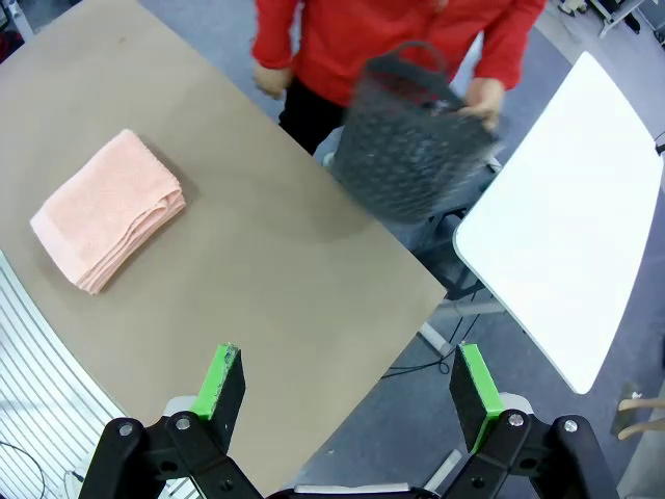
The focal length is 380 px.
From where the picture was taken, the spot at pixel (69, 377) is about 67.0 cm away.
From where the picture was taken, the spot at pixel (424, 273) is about 75.2 cm away.
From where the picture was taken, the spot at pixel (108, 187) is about 57.8 cm away.
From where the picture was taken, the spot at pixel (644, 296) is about 214.8 cm away.
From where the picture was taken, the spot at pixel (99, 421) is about 66.5 cm away.
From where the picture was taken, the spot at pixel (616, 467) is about 185.1 cm away.
